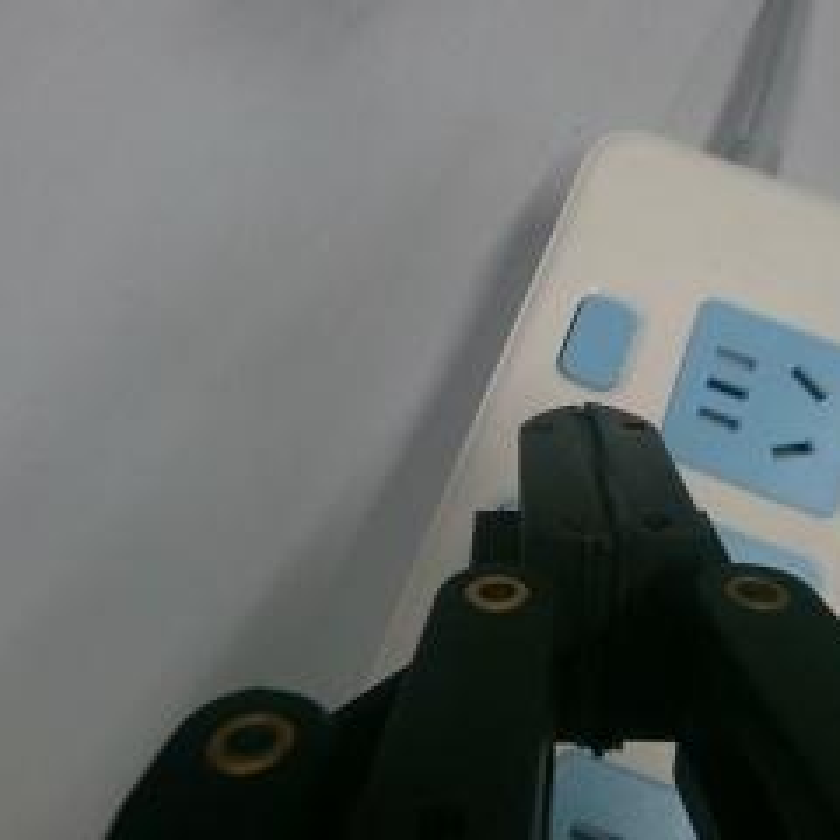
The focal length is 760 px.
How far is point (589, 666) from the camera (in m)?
0.075
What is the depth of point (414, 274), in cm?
17.4
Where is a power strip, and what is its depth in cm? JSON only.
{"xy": [708, 320], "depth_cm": 14.4}
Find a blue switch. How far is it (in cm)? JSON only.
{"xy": [607, 323], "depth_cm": 14.3}
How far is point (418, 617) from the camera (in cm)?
11.3
